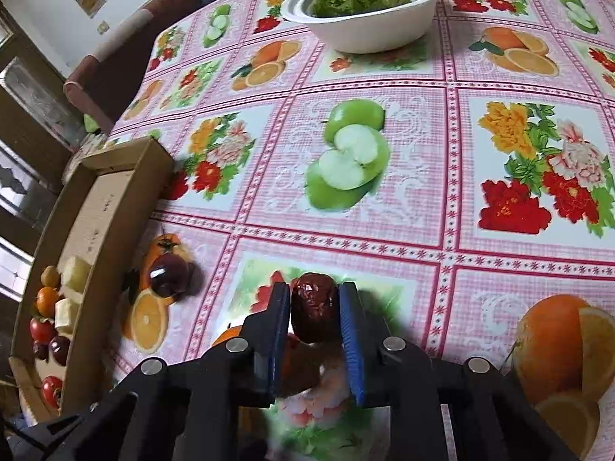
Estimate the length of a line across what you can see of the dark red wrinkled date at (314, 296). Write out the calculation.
Real size ≈ 3.2 cm
Edges: (313, 272), (316, 343)
Size in the image = √((316 − 313)² + (343 − 272)²) = 71 px
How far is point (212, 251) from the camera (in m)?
0.173
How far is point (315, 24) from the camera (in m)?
0.173
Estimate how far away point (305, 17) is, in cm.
19.0
